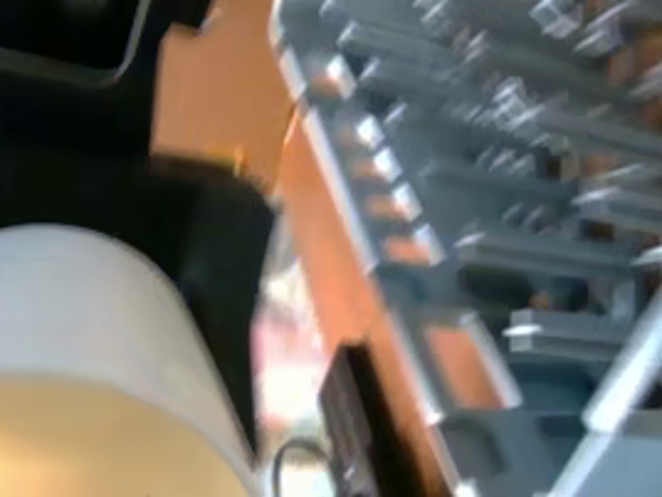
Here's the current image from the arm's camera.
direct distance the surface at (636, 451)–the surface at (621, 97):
18 cm
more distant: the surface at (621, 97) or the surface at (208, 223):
The surface at (621, 97)
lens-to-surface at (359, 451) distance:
52 cm
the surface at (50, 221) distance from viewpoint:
19 cm
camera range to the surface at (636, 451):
21 cm
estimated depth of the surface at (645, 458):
21 cm
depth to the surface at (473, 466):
27 cm
